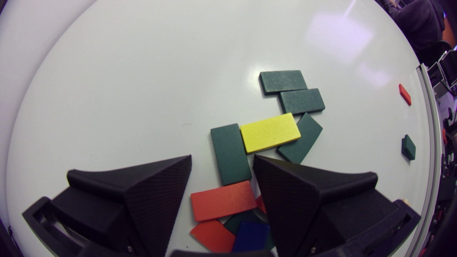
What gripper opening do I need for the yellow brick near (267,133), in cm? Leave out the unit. 2.1
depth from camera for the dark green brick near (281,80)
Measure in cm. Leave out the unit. 13.2
